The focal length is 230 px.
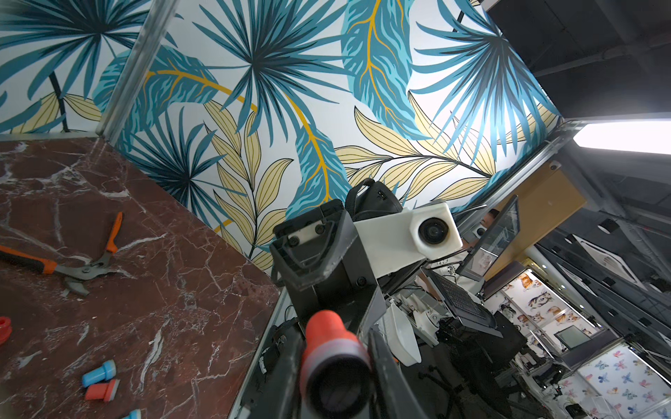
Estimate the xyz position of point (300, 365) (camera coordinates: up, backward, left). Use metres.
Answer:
(-0.047, -0.075, 0.011)

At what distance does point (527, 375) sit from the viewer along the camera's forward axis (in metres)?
2.312

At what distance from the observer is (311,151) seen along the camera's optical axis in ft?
2.383

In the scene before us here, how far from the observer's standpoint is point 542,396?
214.6 cm

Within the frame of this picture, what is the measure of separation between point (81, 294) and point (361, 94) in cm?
73.3

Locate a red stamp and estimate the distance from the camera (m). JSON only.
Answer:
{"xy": [332, 348], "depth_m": 0.076}

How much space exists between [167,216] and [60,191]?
210 millimetres

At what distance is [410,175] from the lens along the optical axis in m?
0.723

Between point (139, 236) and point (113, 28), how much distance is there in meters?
0.489

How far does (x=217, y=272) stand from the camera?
2.199 ft

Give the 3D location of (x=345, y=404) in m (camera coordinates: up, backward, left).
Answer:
(-0.055, -0.070, -0.003)

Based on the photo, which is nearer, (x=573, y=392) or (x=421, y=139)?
(x=421, y=139)

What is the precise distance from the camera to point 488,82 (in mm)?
631

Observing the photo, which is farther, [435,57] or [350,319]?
[435,57]

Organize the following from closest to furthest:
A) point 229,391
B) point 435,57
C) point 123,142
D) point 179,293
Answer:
point 229,391, point 179,293, point 435,57, point 123,142

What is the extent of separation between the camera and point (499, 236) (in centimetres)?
68.3

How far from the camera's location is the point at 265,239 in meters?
0.842

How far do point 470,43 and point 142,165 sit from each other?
41.29 inches
